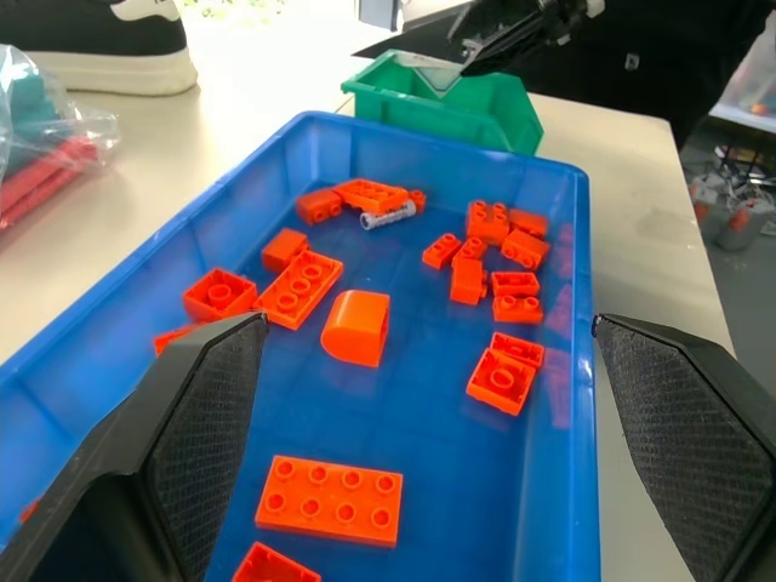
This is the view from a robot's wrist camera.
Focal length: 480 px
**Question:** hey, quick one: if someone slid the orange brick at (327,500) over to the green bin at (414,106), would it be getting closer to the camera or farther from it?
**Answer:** Farther

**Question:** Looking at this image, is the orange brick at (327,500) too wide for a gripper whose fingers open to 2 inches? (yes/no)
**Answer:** No

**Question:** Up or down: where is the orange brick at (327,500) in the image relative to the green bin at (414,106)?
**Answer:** Down

